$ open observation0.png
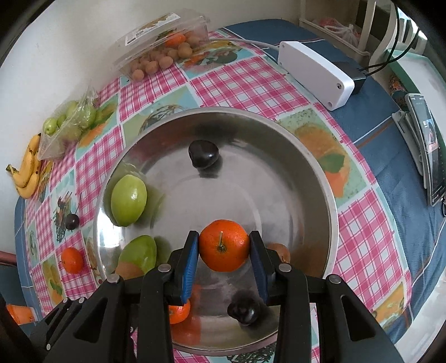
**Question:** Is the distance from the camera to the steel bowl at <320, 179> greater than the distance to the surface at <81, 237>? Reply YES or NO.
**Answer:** NO

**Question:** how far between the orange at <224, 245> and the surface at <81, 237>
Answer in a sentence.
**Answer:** A straight line from the orange at <224, 245> to the surface at <81, 237> would be 9.3 inches long.

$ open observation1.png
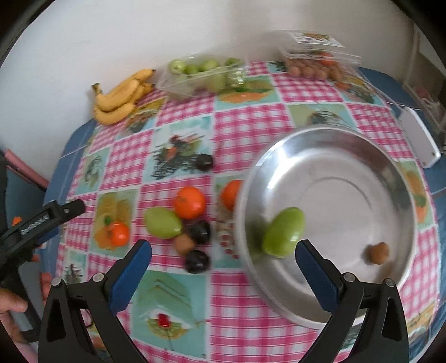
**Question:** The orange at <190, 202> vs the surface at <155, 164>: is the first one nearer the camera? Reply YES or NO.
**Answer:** YES

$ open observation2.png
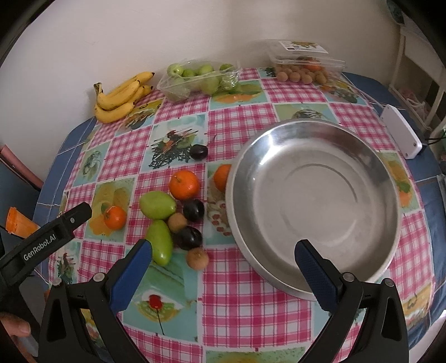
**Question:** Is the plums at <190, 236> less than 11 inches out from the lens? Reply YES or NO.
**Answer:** YES

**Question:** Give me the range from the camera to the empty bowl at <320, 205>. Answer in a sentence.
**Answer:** Along the camera's viewing axis, the empty bowl at <320, 205> is 7.6 inches out.

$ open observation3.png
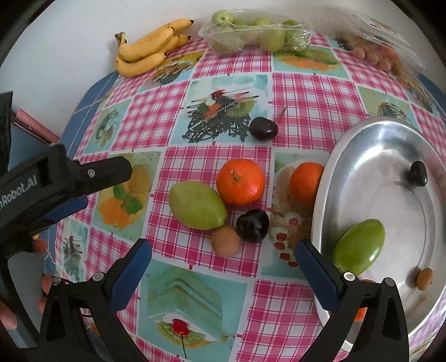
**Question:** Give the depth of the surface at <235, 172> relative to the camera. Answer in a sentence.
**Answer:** From the viewpoint of this photo, the surface at <235, 172> is 5.1 inches away.

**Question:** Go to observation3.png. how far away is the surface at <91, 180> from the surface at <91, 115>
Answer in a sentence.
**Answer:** The distance from the surface at <91, 115> to the surface at <91, 180> is 16.8 inches.

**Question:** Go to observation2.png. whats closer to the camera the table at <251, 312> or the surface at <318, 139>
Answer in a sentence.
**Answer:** Weighing the table at <251, 312> against the surface at <318, 139> for camera distance, the nearer is the table at <251, 312>.

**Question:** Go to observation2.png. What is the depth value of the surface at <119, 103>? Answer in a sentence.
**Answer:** The surface at <119, 103> is at a depth of 14.4 inches.

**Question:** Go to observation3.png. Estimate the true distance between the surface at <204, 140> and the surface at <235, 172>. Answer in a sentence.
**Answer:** The actual distance between the surface at <204, 140> and the surface at <235, 172> is close to 3.1 inches.

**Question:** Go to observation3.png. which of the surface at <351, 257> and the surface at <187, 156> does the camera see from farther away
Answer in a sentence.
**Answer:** Of the pair the surface at <351, 257> and the surface at <187, 156>, the one farther out is the surface at <187, 156>.

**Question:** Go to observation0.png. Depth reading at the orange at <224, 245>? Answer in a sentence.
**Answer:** The picture puts the orange at <224, 245> at a depth of 4.4 inches.

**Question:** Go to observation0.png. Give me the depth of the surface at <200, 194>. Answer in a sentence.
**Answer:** The surface at <200, 194> lies at roughly 6.8 inches from the camera.

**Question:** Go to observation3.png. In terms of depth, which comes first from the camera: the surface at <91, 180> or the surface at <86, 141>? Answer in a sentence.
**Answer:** In the comparison between the surface at <91, 180> and the surface at <86, 141>, the closer to the camera is the surface at <91, 180>.

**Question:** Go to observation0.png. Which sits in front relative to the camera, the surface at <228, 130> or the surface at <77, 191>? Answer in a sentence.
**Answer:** In the depth comparison of the surface at <228, 130> and the surface at <77, 191>, the closer one is the surface at <228, 130>.

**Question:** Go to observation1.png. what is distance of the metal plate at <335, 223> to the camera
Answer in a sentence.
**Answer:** The distance between the camera and the metal plate at <335, 223> comes out to 6.6 inches.

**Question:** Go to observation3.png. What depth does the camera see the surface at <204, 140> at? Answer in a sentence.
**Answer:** The estimated depth of the surface at <204, 140> from the camera is 7.4 inches.

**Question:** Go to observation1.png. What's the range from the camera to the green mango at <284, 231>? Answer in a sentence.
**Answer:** The range from the camera to the green mango at <284, 231> is 6.0 inches.

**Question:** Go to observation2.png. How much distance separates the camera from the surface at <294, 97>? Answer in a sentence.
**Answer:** From where the picture was taken, the surface at <294, 97> is about 11.3 inches away.

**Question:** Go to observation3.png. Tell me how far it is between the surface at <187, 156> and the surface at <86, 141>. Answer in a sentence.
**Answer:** In the real scene, the surface at <187, 156> and the surface at <86, 141> are separated by 11.8 inches, point to point.

